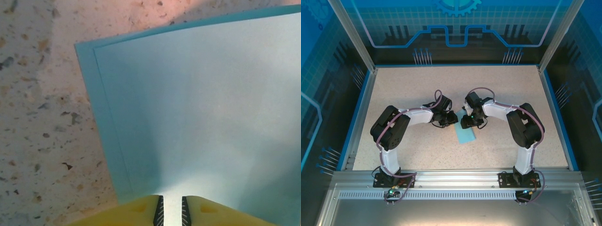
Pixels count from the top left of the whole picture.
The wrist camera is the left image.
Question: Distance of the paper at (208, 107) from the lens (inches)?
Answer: 3.9 in

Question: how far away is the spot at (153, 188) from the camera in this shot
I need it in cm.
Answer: 9.8 cm

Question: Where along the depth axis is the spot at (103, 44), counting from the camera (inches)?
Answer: 2.9 in

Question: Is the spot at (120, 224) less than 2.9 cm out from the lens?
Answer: No

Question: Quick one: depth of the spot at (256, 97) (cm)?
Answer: 10.4 cm

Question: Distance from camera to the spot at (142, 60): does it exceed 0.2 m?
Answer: No

